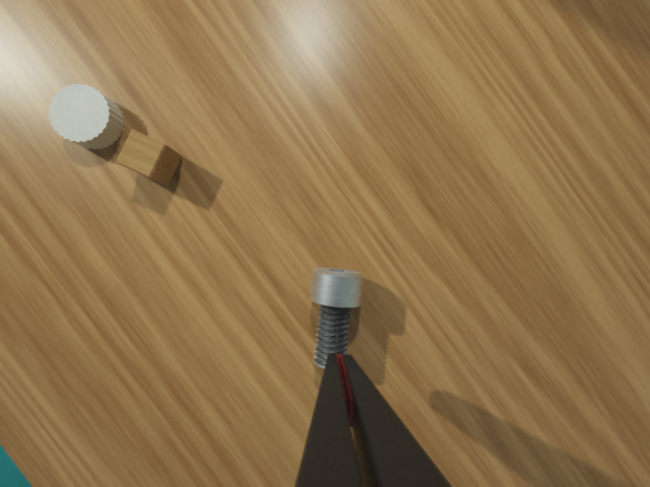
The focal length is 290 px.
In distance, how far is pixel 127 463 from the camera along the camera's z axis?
181mm

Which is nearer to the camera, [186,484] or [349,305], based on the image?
[349,305]

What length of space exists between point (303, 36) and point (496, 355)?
24.8cm

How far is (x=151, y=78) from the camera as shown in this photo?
18.4 cm

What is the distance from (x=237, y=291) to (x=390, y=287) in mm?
100

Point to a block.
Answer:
(148, 157)

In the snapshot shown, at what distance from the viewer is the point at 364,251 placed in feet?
0.620

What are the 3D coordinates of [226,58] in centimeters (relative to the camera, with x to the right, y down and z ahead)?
(-6.4, -12.1, 18.7)

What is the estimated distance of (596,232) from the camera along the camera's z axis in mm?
196

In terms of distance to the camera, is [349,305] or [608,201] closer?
[349,305]

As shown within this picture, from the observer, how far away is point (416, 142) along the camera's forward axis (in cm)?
19.1

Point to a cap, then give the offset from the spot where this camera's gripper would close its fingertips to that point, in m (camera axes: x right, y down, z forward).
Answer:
(85,117), offset (-0.148, -0.132, 0.033)

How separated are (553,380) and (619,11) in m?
0.259

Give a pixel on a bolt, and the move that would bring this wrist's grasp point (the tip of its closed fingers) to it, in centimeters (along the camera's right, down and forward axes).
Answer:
(334, 318), offset (-0.1, -1.5, 2.8)

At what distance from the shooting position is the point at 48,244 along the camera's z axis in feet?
0.591

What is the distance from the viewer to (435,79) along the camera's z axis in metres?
0.192

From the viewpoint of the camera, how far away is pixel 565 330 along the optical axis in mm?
194

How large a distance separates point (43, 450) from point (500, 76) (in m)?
0.382

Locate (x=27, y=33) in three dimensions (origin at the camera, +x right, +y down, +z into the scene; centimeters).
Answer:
(-18.8, -13.3, 18.1)
